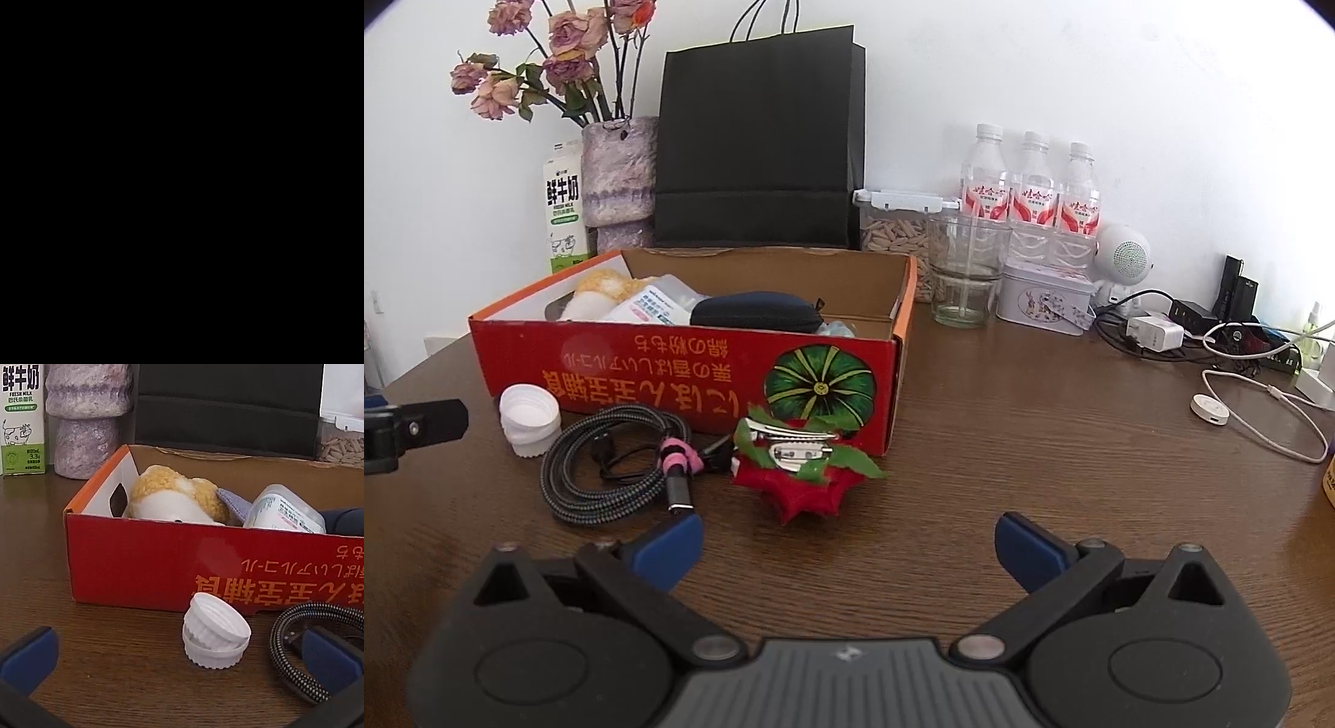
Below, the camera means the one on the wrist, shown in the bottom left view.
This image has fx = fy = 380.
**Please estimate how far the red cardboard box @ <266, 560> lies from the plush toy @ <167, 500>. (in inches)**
roughly 4.3 inches

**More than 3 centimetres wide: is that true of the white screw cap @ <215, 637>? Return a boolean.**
true

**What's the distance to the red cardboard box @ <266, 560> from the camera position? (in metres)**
roughly 0.245 metres

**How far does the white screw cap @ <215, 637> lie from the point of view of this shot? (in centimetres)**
roughly 20.8 centimetres

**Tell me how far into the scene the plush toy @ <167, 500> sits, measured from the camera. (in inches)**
roughly 12.5 inches

